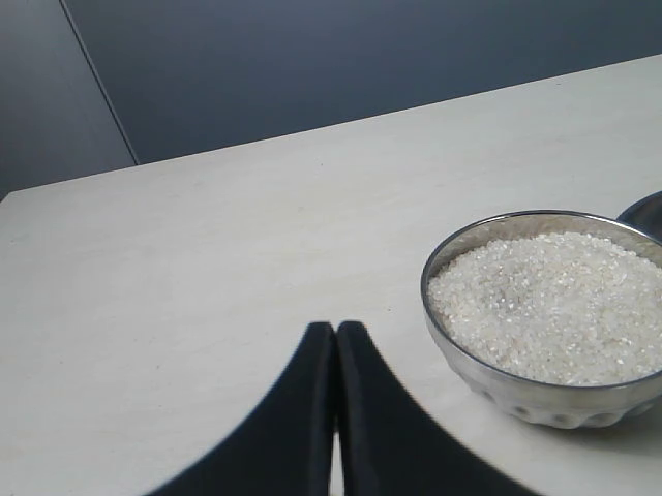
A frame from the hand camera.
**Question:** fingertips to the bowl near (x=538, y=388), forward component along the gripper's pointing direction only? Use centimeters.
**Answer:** Close to 8.5 cm.

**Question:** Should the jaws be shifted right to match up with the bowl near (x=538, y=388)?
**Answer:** yep

